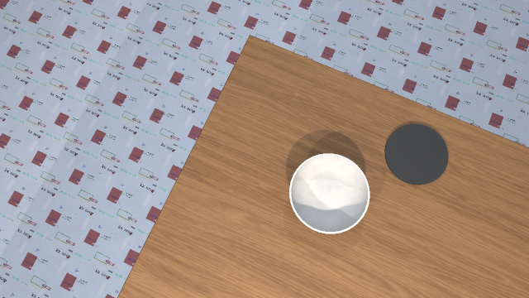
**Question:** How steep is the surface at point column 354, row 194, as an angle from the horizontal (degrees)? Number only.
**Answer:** 36

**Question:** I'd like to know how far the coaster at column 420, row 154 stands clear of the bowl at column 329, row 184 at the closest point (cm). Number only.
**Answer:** 5.8

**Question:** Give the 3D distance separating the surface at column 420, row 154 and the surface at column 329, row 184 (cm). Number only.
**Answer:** 16.2

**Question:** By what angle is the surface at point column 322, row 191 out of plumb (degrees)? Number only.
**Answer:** 90

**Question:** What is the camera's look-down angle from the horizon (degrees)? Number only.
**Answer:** 79

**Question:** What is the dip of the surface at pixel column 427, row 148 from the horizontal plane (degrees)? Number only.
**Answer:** 0

